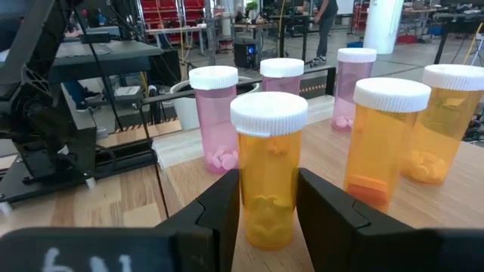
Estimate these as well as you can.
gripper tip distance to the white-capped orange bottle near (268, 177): 20 millimeters.
